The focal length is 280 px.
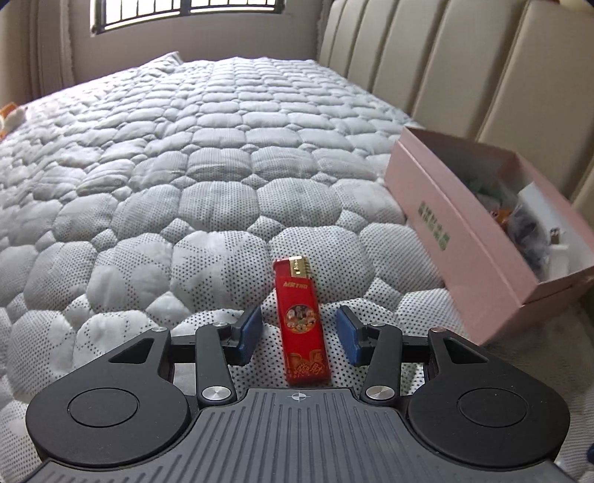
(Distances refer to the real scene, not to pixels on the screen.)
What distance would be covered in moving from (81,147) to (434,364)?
18.67 inches

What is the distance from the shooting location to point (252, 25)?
147.5 cm

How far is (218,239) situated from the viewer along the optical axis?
0.661ft

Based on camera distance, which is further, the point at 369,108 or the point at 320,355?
the point at 369,108

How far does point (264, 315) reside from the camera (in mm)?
164

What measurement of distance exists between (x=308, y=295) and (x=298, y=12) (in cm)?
211.6

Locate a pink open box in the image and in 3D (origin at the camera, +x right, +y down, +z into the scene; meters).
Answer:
(468,238), at (0.120, -0.004, 0.170)

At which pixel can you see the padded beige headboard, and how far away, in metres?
[464,71], 0.339 metres

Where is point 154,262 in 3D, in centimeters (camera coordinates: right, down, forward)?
(-10.1, 1.2, 17.9)

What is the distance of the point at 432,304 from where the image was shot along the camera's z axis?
17.8 cm

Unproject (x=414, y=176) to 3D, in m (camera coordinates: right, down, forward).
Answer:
(0.105, -0.061, 0.230)

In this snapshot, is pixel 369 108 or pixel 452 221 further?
pixel 369 108

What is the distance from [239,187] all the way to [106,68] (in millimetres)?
2121

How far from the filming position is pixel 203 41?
4.820 feet

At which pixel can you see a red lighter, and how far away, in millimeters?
(302, 320), 154 millimeters

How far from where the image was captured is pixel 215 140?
0.323 metres

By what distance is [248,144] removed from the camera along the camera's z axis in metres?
0.328

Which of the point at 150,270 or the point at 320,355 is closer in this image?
the point at 320,355

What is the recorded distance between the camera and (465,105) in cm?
35.7

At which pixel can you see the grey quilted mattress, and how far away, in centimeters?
(186, 167), 27.4 centimeters

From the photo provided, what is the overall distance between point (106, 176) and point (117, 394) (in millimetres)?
287
